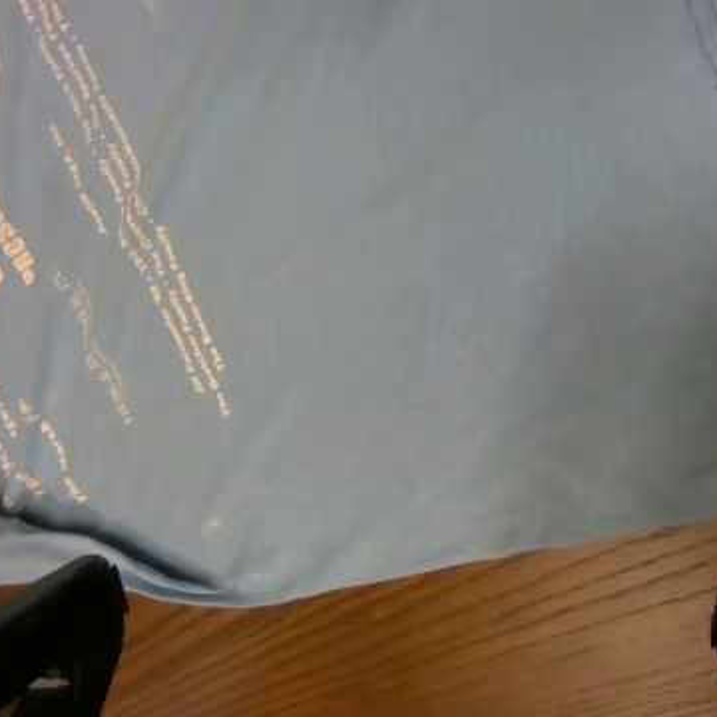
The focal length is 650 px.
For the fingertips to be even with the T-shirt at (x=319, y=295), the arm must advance 0.193 m.
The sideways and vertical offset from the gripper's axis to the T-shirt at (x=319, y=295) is 0.044 m left and 0.021 m down.
